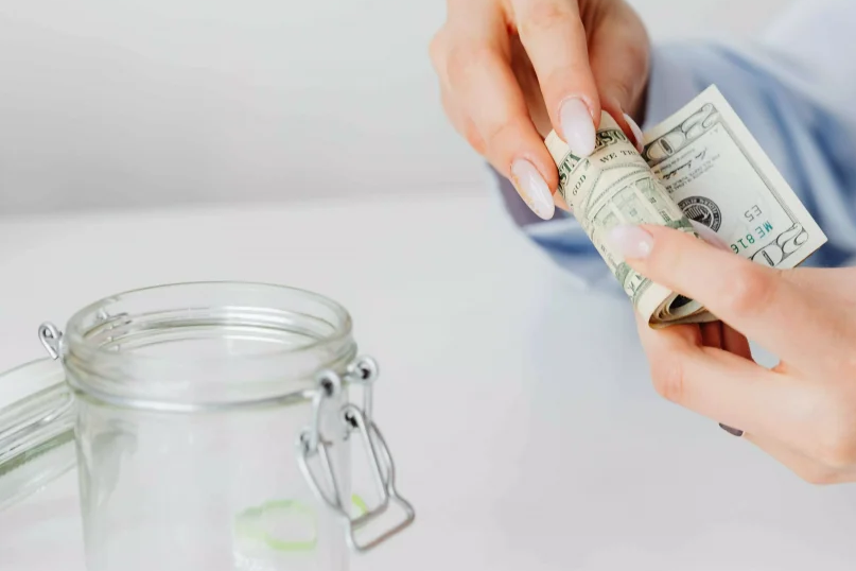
- I'm about to grab the metal bail latch at (373, 450). How wide is it? Answer in inches.
- 1.1 inches.
- What distance is the open jar mouth from the camera at? Answer in inches.
- 23.4 inches.
- Which is closer: the glass jar body at (209, 470), the us dollar bill at (683, 195)?
- The glass jar body.
- Please, the length of the metal bail latch at (373, 450)? Answer in inches.
- 2.2 inches.
- Report the longest visible dimension of the open jar mouth. Answer in inches.
- 3.7 inches.
- Let me know the depth of the jar rim. Answer in inches.
- 20.4 inches.
